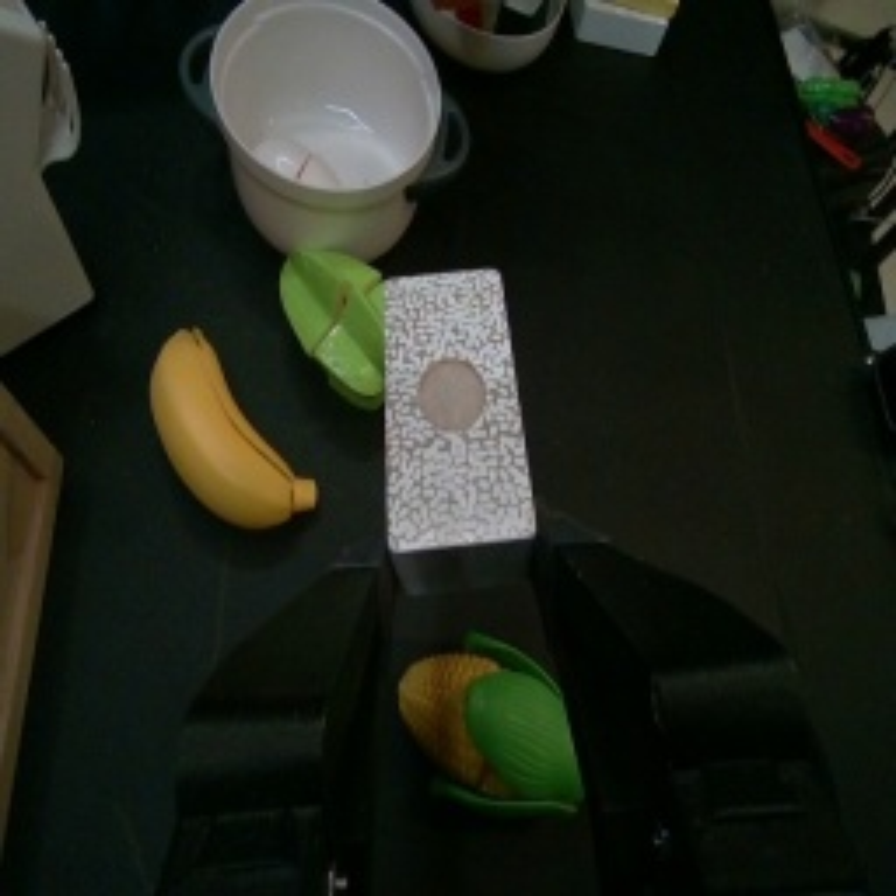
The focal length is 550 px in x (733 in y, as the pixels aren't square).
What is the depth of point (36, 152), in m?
0.216
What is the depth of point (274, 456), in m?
0.244
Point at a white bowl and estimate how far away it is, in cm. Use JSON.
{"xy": [488, 50], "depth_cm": 37.3}
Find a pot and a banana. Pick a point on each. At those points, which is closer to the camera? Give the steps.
Pot: at (334, 120), depth ≈ 34.1 cm
Banana: at (218, 456), depth ≈ 23.0 cm
Compare the depths: 23.0 < 34.1
Answer: banana
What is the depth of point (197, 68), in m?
0.281
